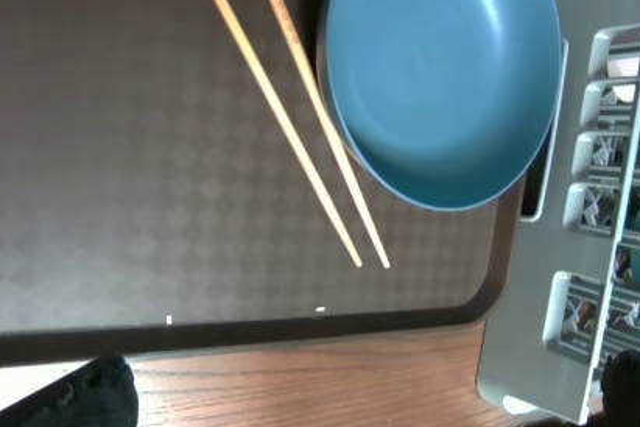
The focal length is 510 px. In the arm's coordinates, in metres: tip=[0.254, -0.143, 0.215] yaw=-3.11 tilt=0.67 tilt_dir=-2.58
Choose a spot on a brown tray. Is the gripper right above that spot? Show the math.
Brown tray: pixel (92, 206)
Where the gripper would land: (134, 215)
Error right in the image ~ -0.021 m
Error up in the image ~ 0.007 m
Image right, in the arm's axes = (cos(yaw), sin(yaw)) = (cos(-3.11), sin(-3.11)) = (-1.000, -0.032)
Image up, in the arm's axes = (-sin(yaw), cos(yaw)) = (0.032, -1.000)
Move = error right * image right + error up * image up = -0.021 * (-1.000, -0.032) + 0.007 * (0.032, -1.000) = (0.021, -0.006) m
New position = tip + move = (0.254, -0.143) + (0.021, -0.006) = (0.275, -0.149) m
Length of the move = sqrt(0.021**2 + (-0.006)**2) = 0.022 m
Lined up (within 0.02 m)? 0.022 >= 0.02, so no
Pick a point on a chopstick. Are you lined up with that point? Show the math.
Chopstick: pixel (234, 28)
Where the gripper would land: (134, 215)
Error right in the image ~ 0.058 m
Error up in the image ~ 0.106 m
Image right, in the arm's axes = (cos(yaw), sin(yaw)) = (cos(-3.11), sin(-3.11)) = (-1.000, -0.032)
Image up, in the arm's axes = (-sin(yaw), cos(yaw)) = (0.032, -1.000)
Move = error right * image right + error up * image up = 0.058 * (-1.000, -0.032) + 0.106 * (0.032, -1.000) = (-0.055, -0.108) m
New position = tip + move = (0.254, -0.143) + (-0.055, -0.108) = (0.199, -0.251) m
Length of the move = sqrt((-0.055)**2 + (-0.108)**2) = 0.121 m
Lined up (within 0.02 m)? 0.121 >= 0.02, so no
